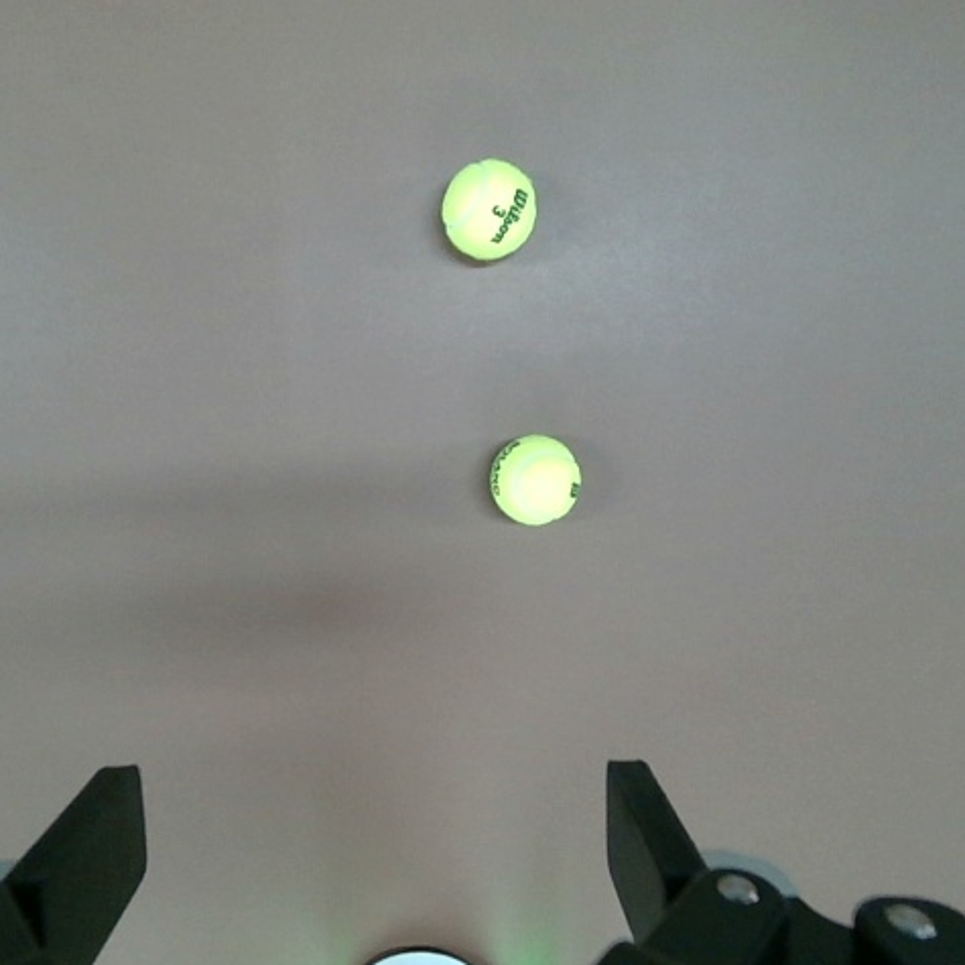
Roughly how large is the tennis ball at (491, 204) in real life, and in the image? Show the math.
Physical size ≈ 6.6 cm
Edges: (467, 252), (511, 165)
Size in the image = sqrt((511 - 467)^2 + (252 - 165)^2) = 97 px
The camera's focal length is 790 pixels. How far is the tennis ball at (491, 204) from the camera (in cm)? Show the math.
Distance = focal length * physical size / size in the image = 790 * 6.6 / 97 = 53.8 cm
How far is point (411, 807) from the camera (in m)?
0.689
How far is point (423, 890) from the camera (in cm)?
70.3
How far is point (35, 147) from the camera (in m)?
0.595
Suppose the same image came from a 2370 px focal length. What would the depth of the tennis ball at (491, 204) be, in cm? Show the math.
Distance = focal length * physical size / size in the image = 2370 * 6.6 / 97 = 161.3 cm
